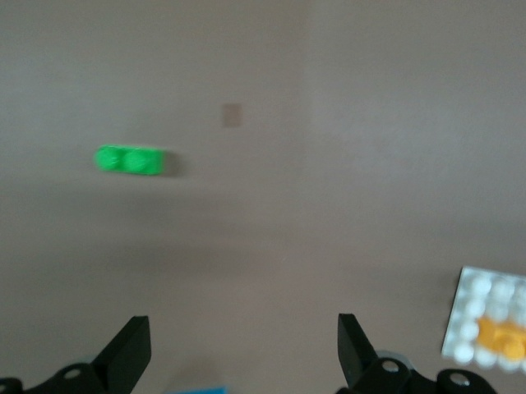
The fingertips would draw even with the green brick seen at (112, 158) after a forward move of 20.6 centimeters.
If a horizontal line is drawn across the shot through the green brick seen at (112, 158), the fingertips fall below it.
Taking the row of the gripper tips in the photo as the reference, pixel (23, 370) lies below it.
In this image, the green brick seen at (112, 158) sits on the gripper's left.
